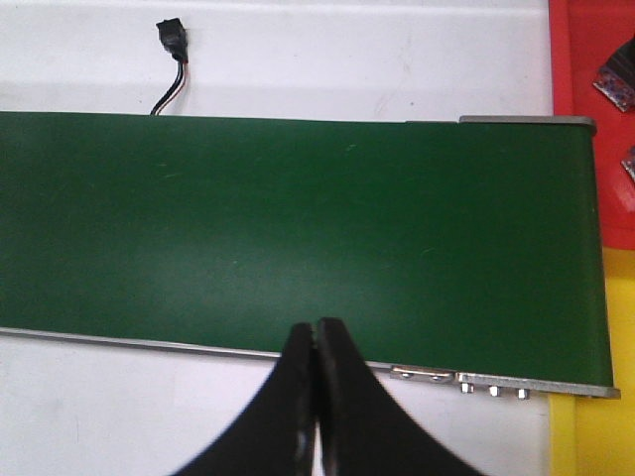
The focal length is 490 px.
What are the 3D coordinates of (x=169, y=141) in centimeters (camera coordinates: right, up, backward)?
(-9.6, 5.7, -32.6)

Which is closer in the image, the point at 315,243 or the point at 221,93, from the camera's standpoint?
the point at 315,243

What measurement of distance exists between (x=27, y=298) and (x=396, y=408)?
0.292m

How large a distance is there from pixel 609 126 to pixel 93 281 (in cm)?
37.4

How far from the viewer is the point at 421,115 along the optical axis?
38.8 centimetres

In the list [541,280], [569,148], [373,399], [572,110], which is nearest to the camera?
[373,399]

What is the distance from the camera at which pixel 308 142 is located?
31.3 cm

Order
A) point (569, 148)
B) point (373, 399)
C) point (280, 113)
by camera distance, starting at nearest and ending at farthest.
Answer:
1. point (373, 399)
2. point (569, 148)
3. point (280, 113)

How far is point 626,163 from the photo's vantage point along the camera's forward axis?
34.6 cm

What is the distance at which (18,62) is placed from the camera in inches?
18.11

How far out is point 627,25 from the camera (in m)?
0.390

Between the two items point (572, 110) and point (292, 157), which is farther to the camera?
point (572, 110)

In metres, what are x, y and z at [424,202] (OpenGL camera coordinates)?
(0.065, 0.014, -0.291)

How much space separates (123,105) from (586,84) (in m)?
0.378

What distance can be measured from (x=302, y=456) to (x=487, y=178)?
255mm

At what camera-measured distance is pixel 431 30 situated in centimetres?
41.5

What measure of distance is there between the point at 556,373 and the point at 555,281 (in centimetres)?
4.9

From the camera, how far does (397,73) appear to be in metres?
0.404

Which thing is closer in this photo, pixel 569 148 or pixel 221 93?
pixel 569 148

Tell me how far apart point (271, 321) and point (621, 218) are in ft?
0.827

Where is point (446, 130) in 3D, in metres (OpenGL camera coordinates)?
(0.082, 0.060, -0.304)

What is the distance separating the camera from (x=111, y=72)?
441 mm

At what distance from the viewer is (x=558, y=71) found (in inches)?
13.87
